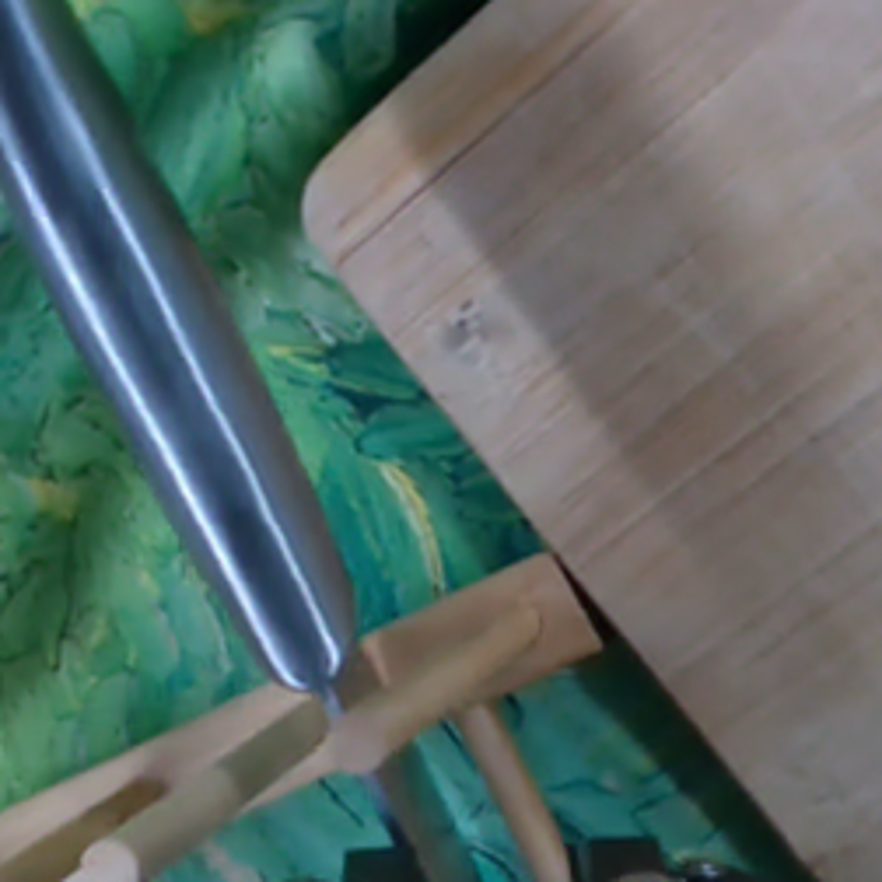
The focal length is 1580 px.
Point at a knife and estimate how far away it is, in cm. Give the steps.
Pixel: (138, 299)
Edges: (93, 373), (224, 307)
Span in pixels = √((224 − 93)² + (373 − 307)²) = 147 px
Physical span ≈ 2.0 cm
Distance = focal length × physical span / span in pixels = 1580 × 2.0 / 147 = 21.5 cm
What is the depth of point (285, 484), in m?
0.22
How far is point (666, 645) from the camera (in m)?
0.29
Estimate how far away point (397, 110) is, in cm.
28.7
